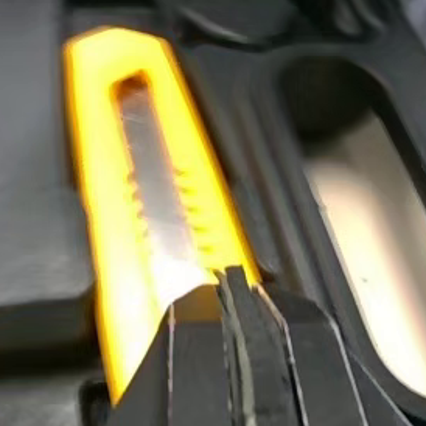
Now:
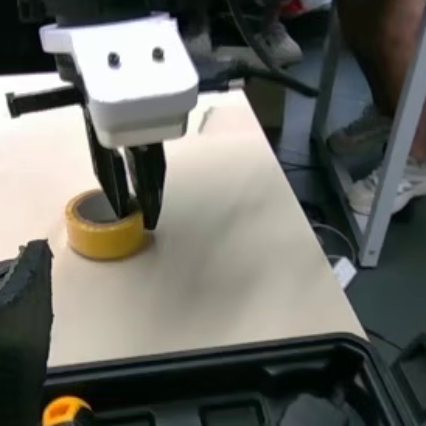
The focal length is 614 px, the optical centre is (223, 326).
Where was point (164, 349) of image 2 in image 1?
out of view
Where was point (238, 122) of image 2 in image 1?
out of view
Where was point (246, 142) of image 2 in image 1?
out of view
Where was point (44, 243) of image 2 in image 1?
out of view
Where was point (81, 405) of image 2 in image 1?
out of view
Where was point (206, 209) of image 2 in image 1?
out of view
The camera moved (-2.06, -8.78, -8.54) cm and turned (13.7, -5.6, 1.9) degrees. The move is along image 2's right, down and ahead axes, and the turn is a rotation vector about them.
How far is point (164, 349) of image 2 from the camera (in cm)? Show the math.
In image 1: out of view, so can't triangulate
Depth by eye ≈ 31.8 cm
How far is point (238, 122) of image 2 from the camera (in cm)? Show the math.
In image 1: out of view, so can't triangulate
Depth by eye ≈ 54.8 cm
